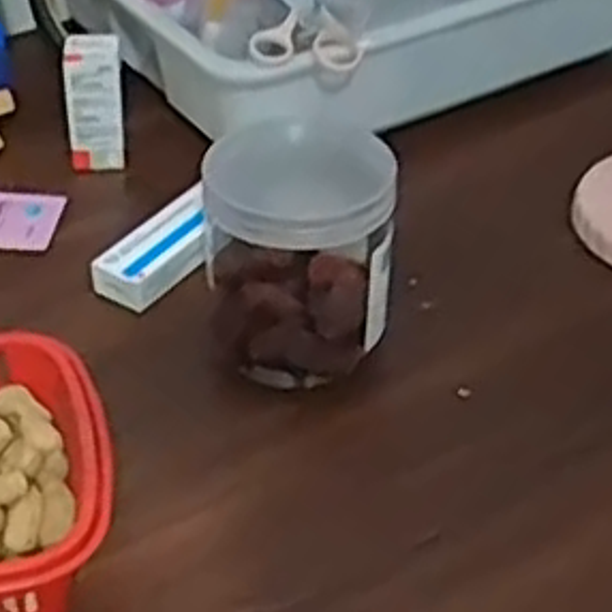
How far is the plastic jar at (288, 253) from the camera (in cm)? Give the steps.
Endpoints: (298, 118), (298, 389)
Physical span ≈ 12.5 cm
Span in the image = 389 - 118 = 271 px
Focal length ≈ 1190 px
Depth = focal length · physical span / span in the image = 1190 · 12.5 / 271 = 54.9 cm
